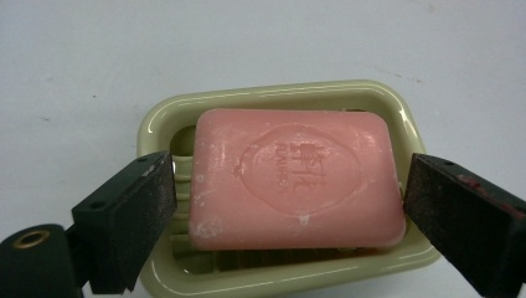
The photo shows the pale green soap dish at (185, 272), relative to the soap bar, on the left.
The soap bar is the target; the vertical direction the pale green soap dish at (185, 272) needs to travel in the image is up.
